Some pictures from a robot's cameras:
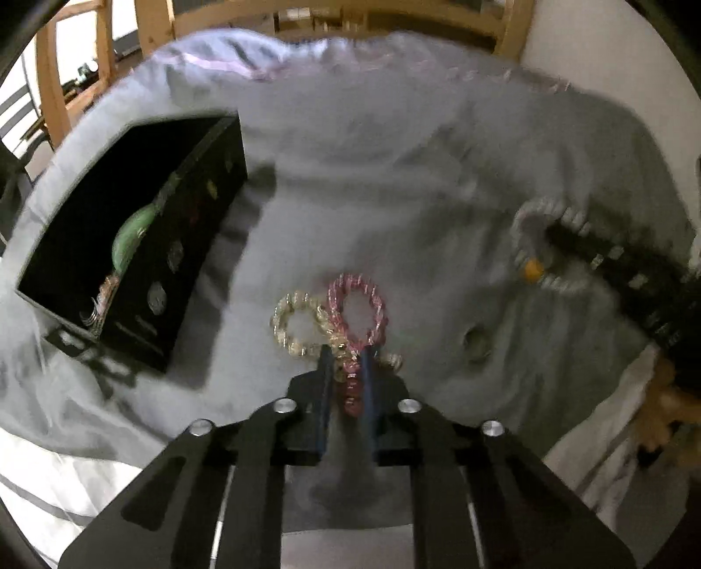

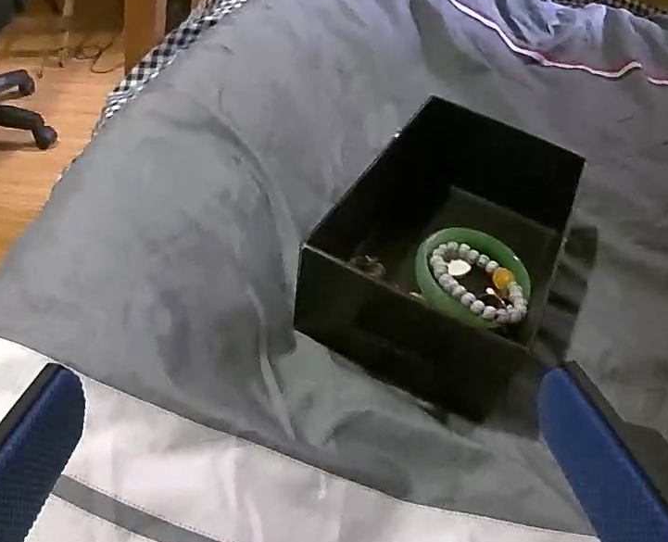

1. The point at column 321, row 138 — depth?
about 38.6 centimetres
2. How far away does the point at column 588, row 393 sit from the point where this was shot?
about 9.6 centimetres
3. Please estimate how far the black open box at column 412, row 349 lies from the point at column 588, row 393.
about 17.6 centimetres
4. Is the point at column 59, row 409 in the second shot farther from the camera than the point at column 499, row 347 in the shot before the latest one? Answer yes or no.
no
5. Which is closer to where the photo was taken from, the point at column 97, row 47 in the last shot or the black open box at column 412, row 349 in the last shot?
the black open box at column 412, row 349 in the last shot
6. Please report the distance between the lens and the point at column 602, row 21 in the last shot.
about 60.9 centimetres
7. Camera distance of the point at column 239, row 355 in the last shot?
about 26.4 centimetres
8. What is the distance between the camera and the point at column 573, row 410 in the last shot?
about 9.8 centimetres
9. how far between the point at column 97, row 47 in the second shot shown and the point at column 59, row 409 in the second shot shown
about 202.1 centimetres
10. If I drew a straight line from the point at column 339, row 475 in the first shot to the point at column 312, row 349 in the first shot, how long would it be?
about 6.5 centimetres
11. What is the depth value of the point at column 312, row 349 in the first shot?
about 13.5 centimetres
